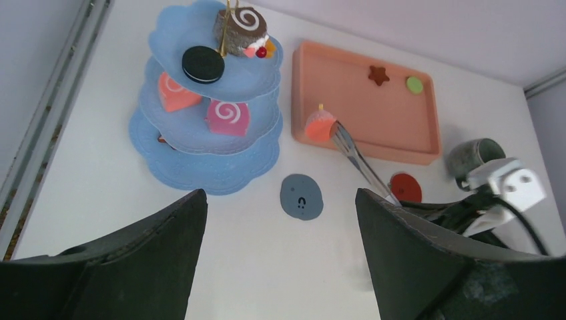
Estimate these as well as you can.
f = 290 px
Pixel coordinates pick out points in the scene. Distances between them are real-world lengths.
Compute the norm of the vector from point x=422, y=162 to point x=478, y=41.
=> Around 0.369 metres.
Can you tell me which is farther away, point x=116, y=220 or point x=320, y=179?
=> Point x=320, y=179.
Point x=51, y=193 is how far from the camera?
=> Around 0.419 metres.
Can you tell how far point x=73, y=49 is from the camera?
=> Around 0.536 metres.
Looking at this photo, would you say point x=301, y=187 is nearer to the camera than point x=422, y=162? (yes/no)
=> Yes.
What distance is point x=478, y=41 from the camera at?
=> Around 0.719 metres.
